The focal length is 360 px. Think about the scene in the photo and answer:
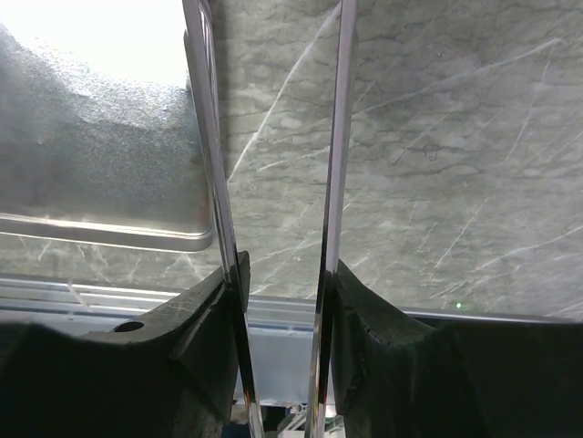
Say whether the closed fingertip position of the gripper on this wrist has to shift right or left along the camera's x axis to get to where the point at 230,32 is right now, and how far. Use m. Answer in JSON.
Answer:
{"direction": "left", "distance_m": 0.022}

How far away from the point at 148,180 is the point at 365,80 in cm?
13.8

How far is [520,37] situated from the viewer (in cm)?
14.5

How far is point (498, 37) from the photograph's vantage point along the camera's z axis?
145 millimetres

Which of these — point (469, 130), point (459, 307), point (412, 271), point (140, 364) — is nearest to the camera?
point (140, 364)

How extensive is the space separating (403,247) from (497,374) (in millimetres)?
249

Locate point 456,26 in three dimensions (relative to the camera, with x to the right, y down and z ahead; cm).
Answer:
(6.3, -7.6, 14.2)

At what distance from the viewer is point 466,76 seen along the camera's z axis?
0.521 ft

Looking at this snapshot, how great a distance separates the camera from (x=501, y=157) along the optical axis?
0.646 feet

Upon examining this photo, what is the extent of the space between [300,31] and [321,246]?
0.159 m

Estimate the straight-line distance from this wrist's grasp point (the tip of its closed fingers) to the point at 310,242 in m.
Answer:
0.119

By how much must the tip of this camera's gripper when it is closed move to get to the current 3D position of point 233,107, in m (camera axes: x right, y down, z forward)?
(-0.026, -0.072, 0.024)

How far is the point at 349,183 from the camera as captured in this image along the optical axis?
217 millimetres

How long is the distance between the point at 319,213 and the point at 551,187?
14.3 cm

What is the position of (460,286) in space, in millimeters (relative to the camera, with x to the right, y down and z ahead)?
(146, 62, 320)

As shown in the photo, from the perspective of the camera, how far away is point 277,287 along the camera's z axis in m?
0.330

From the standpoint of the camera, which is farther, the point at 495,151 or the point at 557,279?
the point at 557,279

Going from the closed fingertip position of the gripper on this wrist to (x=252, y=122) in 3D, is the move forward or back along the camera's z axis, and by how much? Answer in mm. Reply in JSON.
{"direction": "forward", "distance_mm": 32}

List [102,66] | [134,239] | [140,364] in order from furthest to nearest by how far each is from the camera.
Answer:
[134,239], [102,66], [140,364]

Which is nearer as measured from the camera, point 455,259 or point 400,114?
point 400,114

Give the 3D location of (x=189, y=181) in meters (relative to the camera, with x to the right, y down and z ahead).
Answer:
(-0.066, -0.022, 0.216)

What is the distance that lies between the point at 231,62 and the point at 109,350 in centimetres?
14.0

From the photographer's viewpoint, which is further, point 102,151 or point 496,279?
point 496,279

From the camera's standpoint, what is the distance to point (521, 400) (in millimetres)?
30

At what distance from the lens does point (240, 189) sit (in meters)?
0.222

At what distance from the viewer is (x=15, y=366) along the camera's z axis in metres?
0.033

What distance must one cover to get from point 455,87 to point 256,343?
1.234 ft
